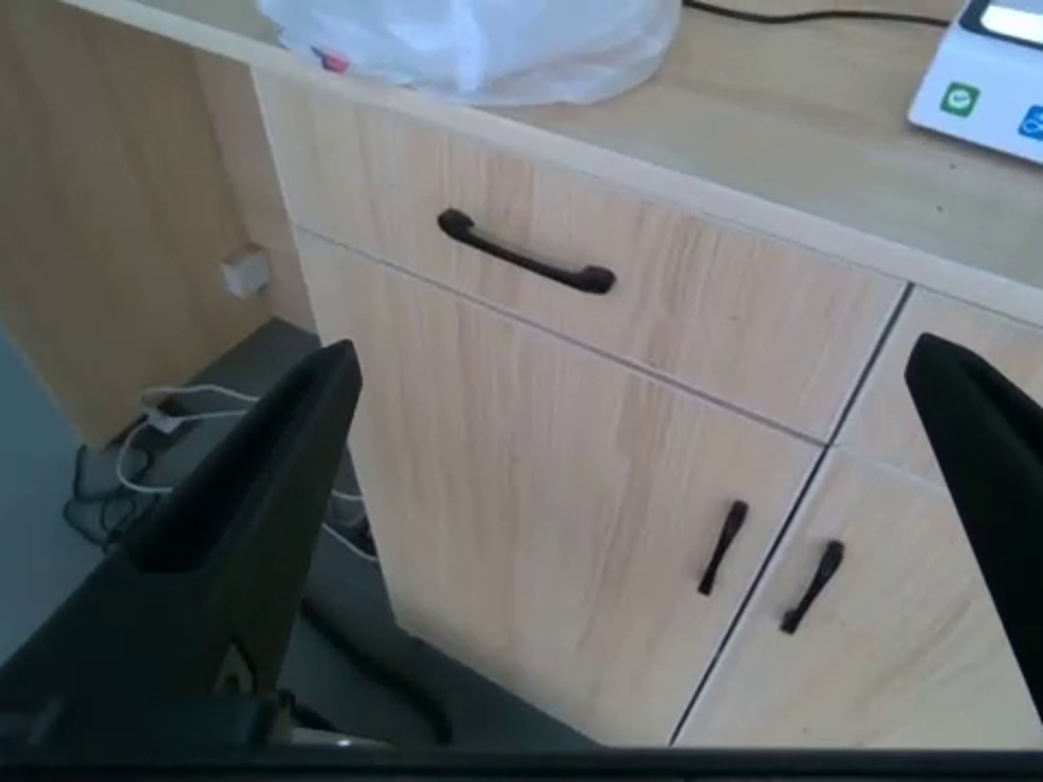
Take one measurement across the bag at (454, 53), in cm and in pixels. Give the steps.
Actual size ≈ 21.4 cm
Opposite edges: (305, 53), (663, 53)
Size in the image = 663 − 305 = 358 px
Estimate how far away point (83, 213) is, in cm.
117.6
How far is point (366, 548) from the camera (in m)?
1.260
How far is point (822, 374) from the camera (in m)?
0.430
